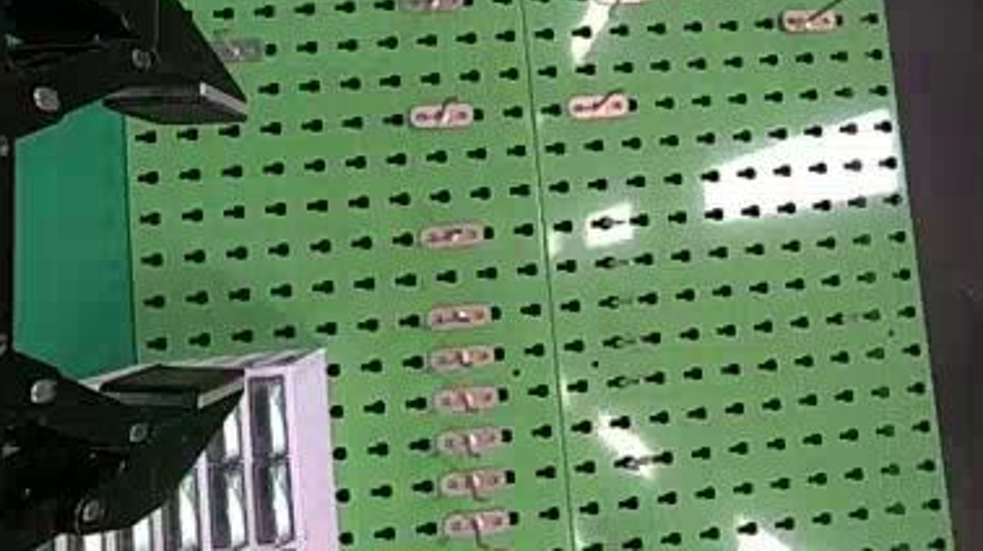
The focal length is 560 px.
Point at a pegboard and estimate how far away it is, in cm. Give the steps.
Pixel: (687, 271)
Endpoints: (133, 239), (911, 239)
Span in pixels = 911 - 133 = 778 px
True span: about 98.6 cm
Distance from the camera = focal length * true span / span in pixels = 560 * 98.6 / 778 = 71.0 cm
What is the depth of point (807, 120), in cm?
73.4
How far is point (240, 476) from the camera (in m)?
0.508
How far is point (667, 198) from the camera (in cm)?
71.2
